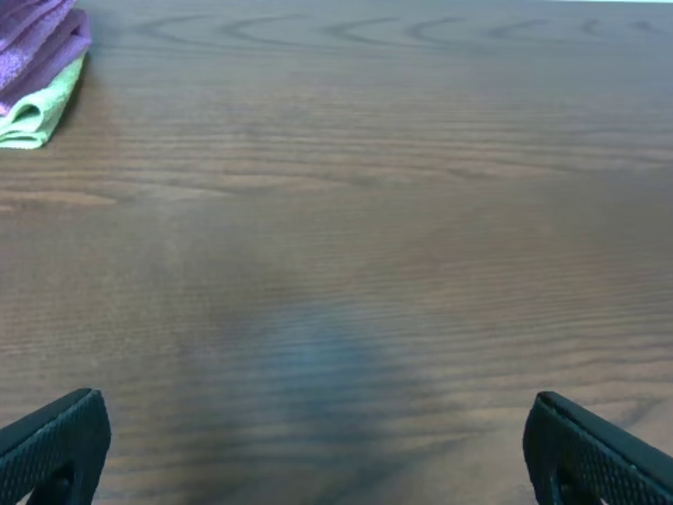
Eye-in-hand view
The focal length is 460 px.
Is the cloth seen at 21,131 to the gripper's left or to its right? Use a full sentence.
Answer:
For alignment with the cloth seen at 21,131, the direction of travel is left.
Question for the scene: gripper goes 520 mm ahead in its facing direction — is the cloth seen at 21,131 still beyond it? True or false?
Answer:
False.
